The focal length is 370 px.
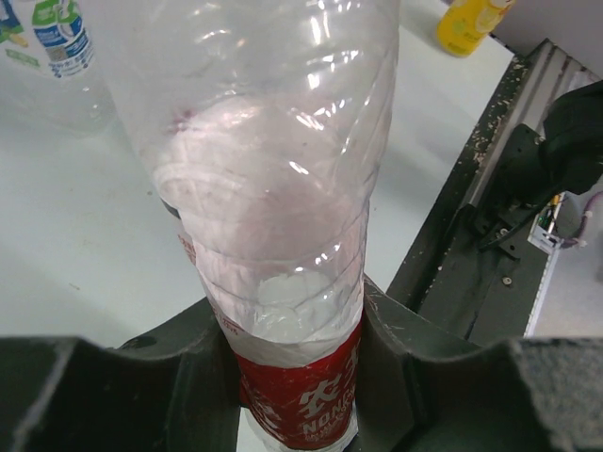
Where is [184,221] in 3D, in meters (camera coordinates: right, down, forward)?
(-0.024, -0.001, 0.073)

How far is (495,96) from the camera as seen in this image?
1.759 feet

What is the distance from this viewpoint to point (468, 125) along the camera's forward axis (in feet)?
1.62

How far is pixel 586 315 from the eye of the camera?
0.43 m

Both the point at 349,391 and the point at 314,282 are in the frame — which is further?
the point at 349,391

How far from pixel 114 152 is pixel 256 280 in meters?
0.34

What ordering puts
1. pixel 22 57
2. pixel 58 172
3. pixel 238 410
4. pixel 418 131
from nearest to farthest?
pixel 238 410
pixel 22 57
pixel 58 172
pixel 418 131

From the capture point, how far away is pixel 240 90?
2.49 inches

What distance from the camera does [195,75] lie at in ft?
0.20

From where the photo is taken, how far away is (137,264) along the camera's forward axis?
12.98 inches

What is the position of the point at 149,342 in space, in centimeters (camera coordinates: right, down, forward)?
(-3.1, 2.3, 7.3)

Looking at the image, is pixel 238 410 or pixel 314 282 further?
pixel 238 410

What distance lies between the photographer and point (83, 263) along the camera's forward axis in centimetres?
31.9

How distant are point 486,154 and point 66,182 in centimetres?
49.3

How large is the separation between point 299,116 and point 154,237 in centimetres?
31.1

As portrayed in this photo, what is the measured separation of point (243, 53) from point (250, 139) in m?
0.01

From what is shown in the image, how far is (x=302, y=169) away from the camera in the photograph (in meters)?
0.07
